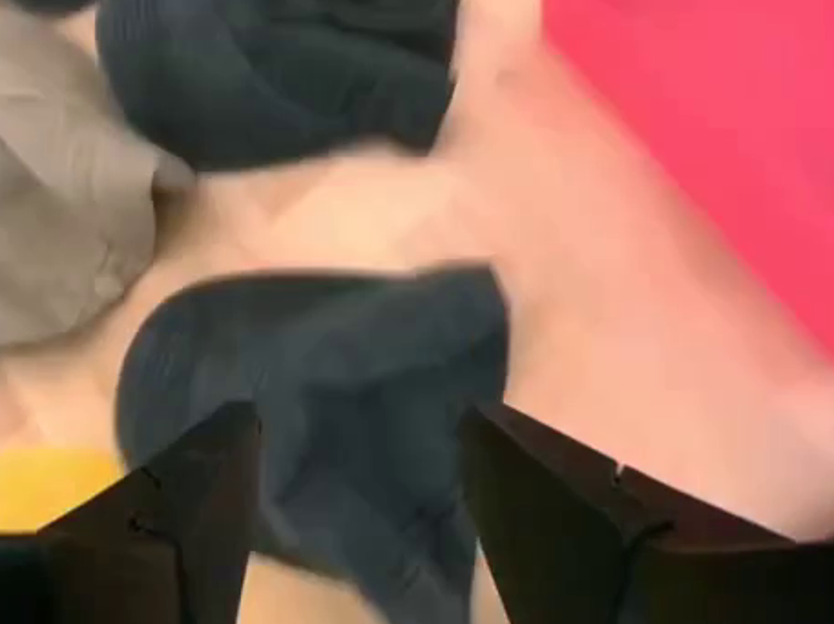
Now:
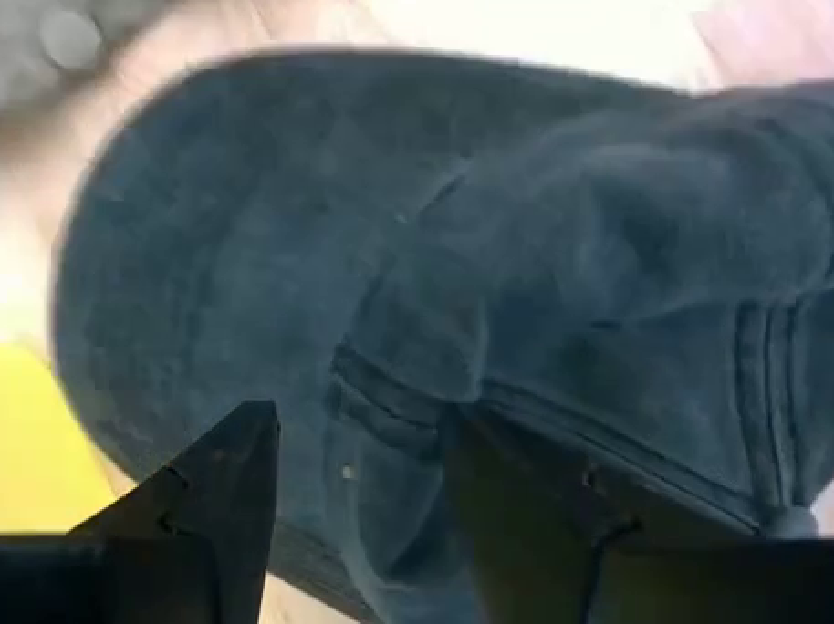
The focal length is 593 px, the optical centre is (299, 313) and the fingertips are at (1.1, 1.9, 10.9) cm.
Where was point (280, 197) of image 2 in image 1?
[216, 352]
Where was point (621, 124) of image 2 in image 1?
[354, 299]
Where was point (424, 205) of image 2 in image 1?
[277, 344]
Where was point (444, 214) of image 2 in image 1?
[282, 352]
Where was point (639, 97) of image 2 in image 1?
[363, 285]
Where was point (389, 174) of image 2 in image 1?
[263, 333]
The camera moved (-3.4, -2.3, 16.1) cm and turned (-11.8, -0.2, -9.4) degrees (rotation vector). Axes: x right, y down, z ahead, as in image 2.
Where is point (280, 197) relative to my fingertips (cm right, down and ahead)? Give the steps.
In image 1: (216, 352)
Lens distortion: small
Without the rotation = (216, 352) rotated by (11.8, 0.2, 9.4) degrees = (222, 216)
Shift in x = 222 - 280 = -58 px
Pixels from centre = 222 - 299 = -77 px
Depth = (focal length * move right - pixels from centre * move ahead) / shift = (593 * (-3.4) - (-77) * 16.1) / (-58) = (-2016.2 - (-1239.7)) / (-58) = -776.5 / (-58) = 13.4 cm
Right of the camera = (x - centre x) * depth / focal length = (280 - 299) * 13.4 / 593 = -0.4 cm
Down from the camera = (y - centre y) * depth / focal length = (197 - 313) * 13.4 / 593 = -2.6 cm
From the fingertips = (right, down, depth) - fingertips = (-0.4, -2.6, 13.4) - (1.1, 1.9, 10.9) = (-1.5, -4.5, 2.5) cm
Is that point where the fingertips would close? no
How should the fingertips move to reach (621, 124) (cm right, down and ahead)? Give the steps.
In image 1: (354, 299)
Lens distortion: small
Without the rotation = (354, 299) rotated by (11.8, 0.2, 9.4) degrees = (369, 185)
Shift in x = 369 - 621 = -252 px
Pixels from centre = 369 - 299 = 70 px
Depth = (focal length * move right - pixels from centre * move ahead) / shift = (593 * (-3.4) - 70 * 16.1) / (-252) = (-2016.2 - 1127) / (-252) = -3143.2 / (-252) = 12.5 cm
Right of the camera = (x - centre x) * depth / focal length = (621 - 299) * 12.5 / 593 = 6.8 cm
Down from the camera = (y - centre y) * depth / focal length = (124 - 313) * 12.5 / 593 = -4.0 cm
From the fingertips = (right, down, depth) - fingertips = (6.8, -4.0, 12.5) - (1.1, 1.9, 10.9) = (5.7, -5.9, 1.6) cm
Is that point where the fingertips would close? no
